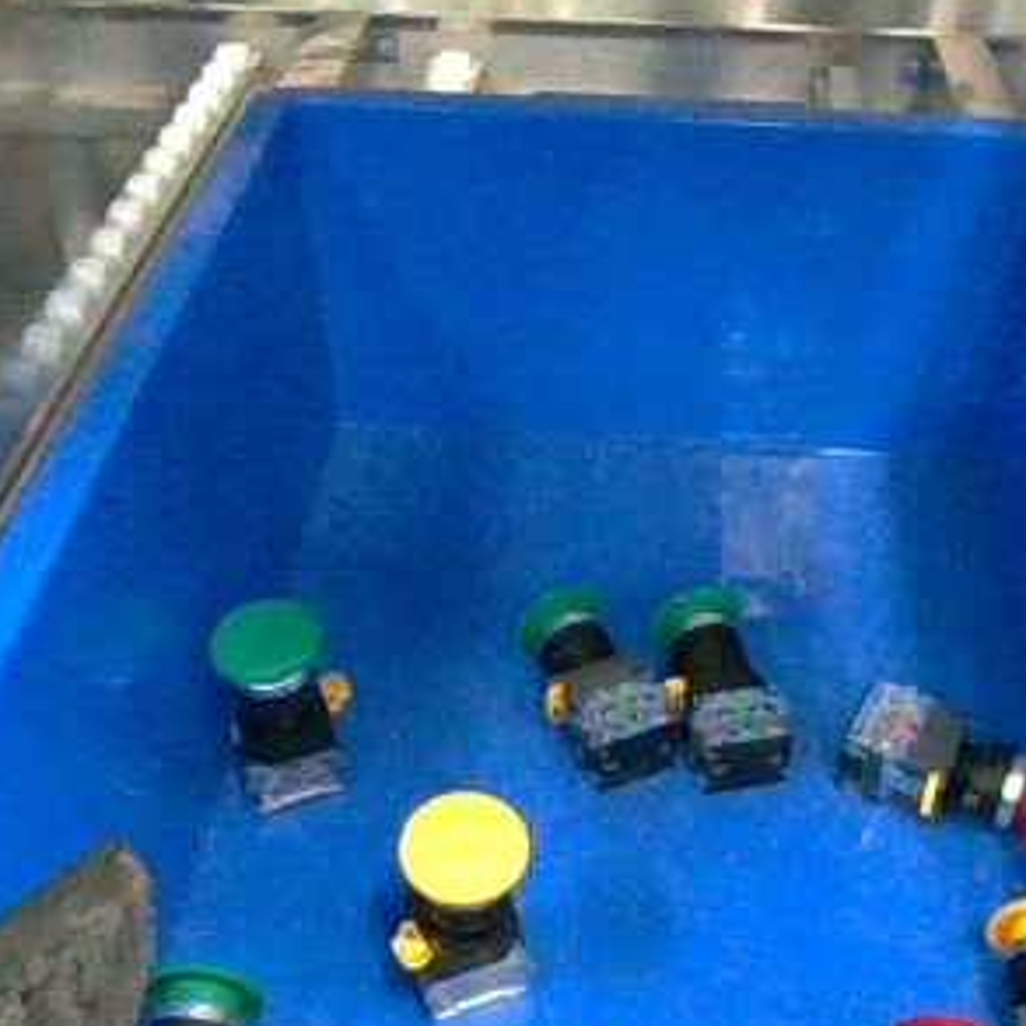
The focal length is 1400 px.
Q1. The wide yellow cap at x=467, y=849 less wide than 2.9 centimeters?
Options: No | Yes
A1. No

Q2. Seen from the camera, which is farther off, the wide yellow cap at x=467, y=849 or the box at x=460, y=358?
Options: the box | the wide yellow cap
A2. the box

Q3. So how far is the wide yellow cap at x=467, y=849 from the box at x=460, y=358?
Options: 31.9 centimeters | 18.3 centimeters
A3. 31.9 centimeters

